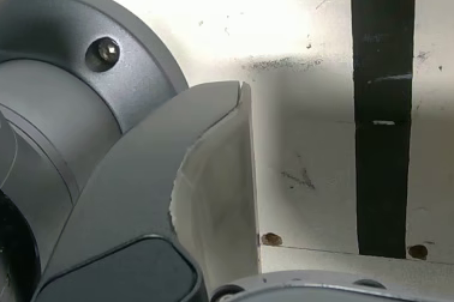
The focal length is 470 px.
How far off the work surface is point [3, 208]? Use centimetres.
Its height is 8.1 centimetres.
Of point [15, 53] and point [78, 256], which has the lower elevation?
Point [15, 53] is lower.
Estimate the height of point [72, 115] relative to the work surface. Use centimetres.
It's 3.7 centimetres up.
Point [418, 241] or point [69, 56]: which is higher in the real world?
Point [69, 56] is higher.
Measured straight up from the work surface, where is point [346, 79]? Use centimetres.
It's 0.0 centimetres up.
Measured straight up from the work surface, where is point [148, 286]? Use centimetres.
Its height is 11.7 centimetres.
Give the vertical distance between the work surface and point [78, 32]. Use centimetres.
It's 1.6 centimetres up.
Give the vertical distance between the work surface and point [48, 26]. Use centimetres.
It's 1.7 centimetres up.
